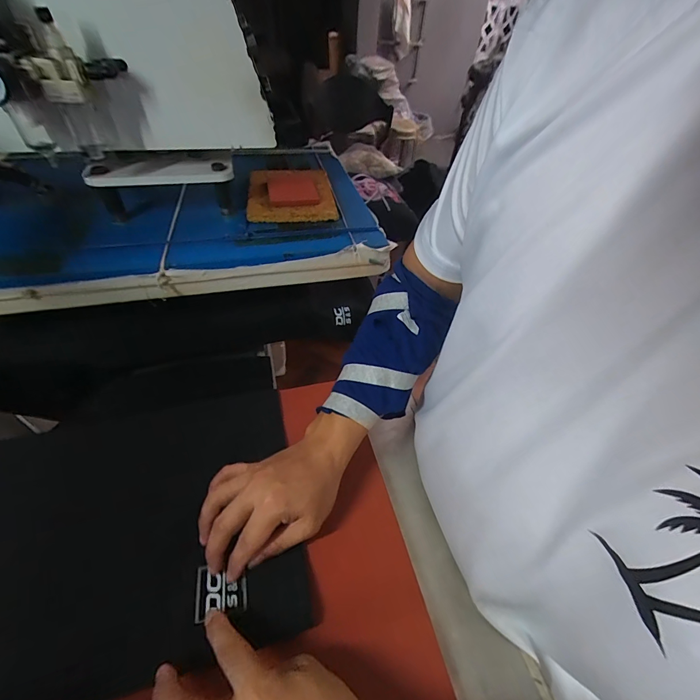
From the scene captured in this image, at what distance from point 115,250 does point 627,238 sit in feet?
1.756

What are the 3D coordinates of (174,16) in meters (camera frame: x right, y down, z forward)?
(-0.172, -0.325, 0.340)

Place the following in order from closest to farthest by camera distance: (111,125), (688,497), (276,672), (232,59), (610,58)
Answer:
(688,497), (610,58), (276,672), (111,125), (232,59)

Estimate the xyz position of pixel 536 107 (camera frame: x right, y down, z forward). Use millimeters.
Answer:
(99, -128, 184)

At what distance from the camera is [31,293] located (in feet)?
1.382

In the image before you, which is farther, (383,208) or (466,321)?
(383,208)

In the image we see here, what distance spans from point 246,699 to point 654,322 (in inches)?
12.40

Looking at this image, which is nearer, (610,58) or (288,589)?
(610,58)

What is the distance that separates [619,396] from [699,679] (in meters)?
0.116

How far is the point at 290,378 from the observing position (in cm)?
161.9

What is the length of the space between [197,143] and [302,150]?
0.290 m

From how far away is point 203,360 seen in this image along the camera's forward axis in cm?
60.4

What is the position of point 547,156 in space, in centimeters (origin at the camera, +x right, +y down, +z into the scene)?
(10.1, -9.9, 17.8)

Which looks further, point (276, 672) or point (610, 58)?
point (276, 672)

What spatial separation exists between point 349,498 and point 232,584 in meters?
0.134

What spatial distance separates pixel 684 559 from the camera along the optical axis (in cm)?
13.6

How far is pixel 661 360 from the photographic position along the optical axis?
141mm

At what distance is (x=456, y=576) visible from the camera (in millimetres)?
352

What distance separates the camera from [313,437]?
0.360 metres

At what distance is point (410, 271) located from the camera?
35.6 cm

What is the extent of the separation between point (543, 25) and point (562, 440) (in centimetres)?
22.1

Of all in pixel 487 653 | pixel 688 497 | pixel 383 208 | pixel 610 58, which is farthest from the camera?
pixel 383 208

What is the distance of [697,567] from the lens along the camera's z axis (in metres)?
0.133
